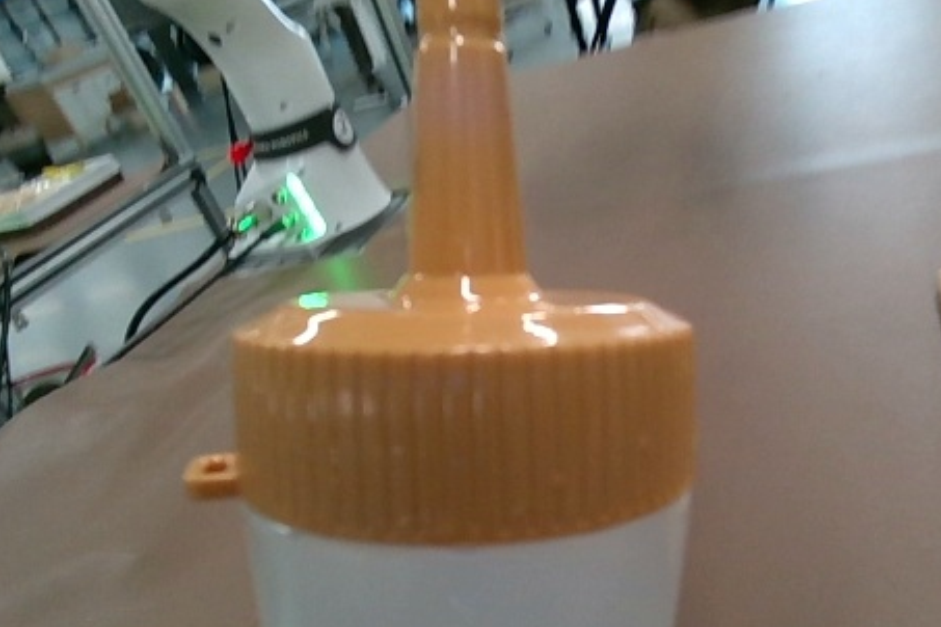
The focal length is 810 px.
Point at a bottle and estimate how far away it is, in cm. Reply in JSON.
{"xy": [466, 603], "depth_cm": 7.3}
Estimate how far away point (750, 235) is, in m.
0.71
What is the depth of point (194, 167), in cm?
188.3
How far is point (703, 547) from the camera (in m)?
0.43
